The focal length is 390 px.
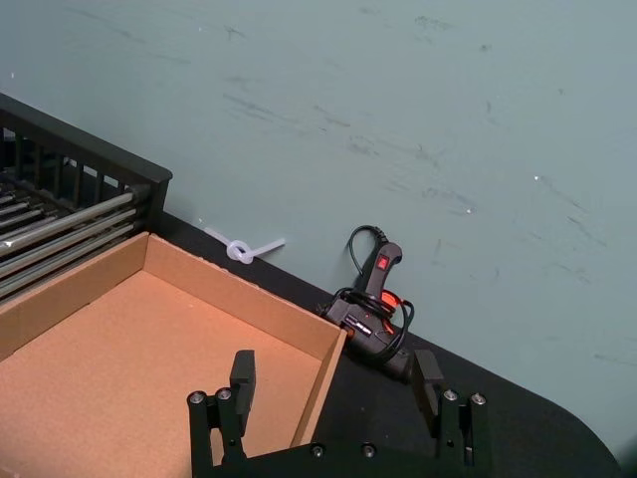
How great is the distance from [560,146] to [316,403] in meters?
0.28

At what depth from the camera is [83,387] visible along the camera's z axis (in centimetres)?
24.8

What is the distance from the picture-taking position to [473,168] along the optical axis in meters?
0.35

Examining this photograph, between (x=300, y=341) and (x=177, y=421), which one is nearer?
(x=177, y=421)

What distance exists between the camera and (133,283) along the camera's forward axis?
346 millimetres

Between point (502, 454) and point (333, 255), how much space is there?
0.24 m

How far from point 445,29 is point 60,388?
0.39m

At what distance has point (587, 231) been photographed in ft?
1.12

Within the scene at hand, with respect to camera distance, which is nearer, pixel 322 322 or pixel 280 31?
pixel 322 322

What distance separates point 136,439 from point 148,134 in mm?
334

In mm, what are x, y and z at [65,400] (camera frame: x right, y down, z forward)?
(-157, 96, 238)

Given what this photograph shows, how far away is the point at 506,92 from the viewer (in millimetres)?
324

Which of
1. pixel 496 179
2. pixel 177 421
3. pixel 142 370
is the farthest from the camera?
pixel 496 179

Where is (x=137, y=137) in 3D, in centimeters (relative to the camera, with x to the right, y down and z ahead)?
(-21.2, -12.4, 45.1)

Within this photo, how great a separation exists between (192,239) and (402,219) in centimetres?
23.3

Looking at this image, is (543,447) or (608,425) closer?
(543,447)

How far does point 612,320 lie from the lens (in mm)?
362

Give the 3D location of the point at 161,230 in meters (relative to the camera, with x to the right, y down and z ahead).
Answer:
(-0.178, -0.016, 0.437)

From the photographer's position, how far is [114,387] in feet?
0.84

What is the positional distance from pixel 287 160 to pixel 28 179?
260 mm

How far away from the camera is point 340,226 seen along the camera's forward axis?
0.41m

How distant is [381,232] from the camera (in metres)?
0.40

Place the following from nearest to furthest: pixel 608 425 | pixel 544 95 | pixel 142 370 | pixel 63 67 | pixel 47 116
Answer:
pixel 142 370
pixel 544 95
pixel 47 116
pixel 608 425
pixel 63 67
